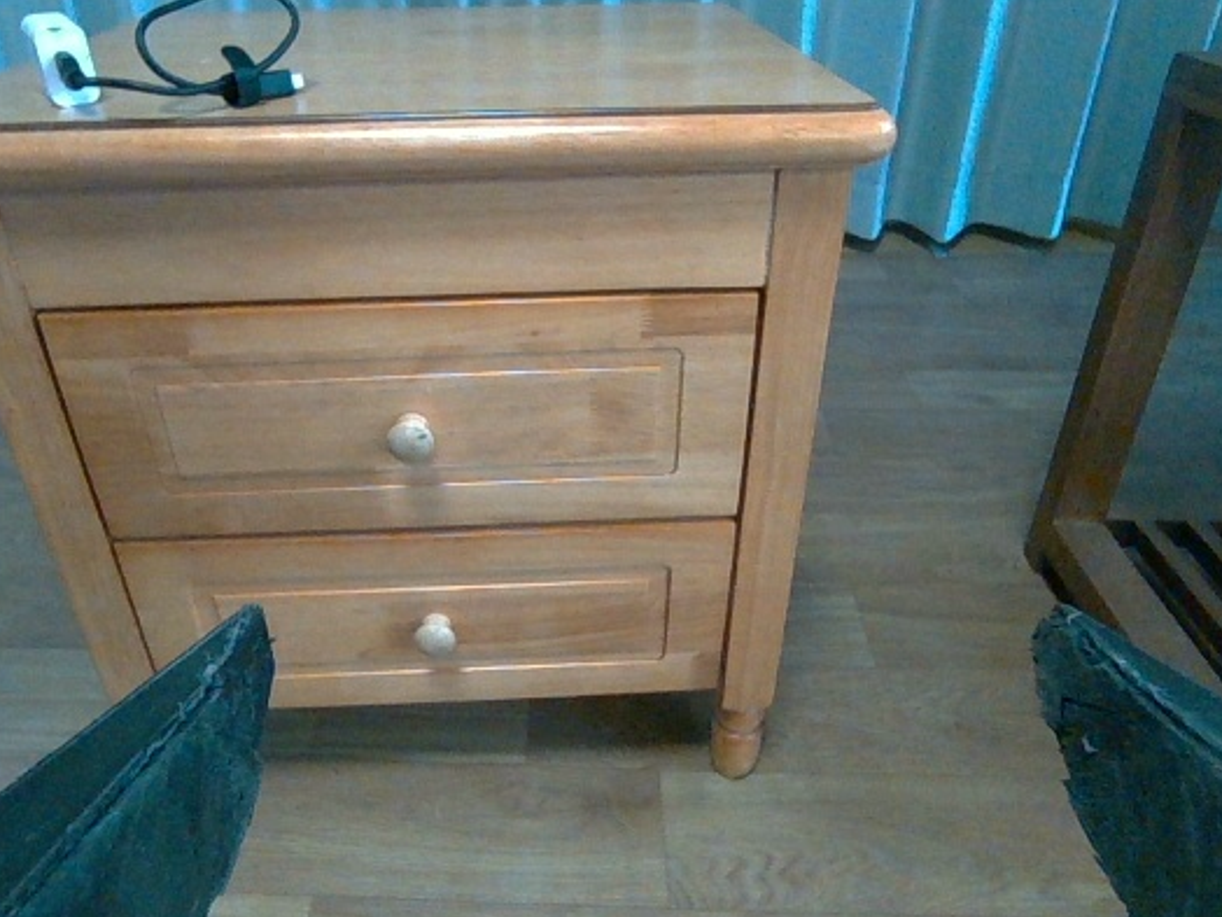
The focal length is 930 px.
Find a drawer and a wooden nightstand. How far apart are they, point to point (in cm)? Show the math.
Drawer: pixel (225, 421), depth ≈ 50.5 cm
Wooden nightstand: pixel (423, 355), depth ≈ 49.0 cm
Offset across the image ≈ 11.6 cm
Depth offset = 50.5 - 49.0 = 1.5 cm
Total distance = sqrt(offset across the image^2 + depth offset^2) = sqrt(11.6^2 + 1.5^2) = 11.7 cm
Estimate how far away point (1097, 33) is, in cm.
148.8
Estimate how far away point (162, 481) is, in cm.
52.5
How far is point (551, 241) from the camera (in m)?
0.457
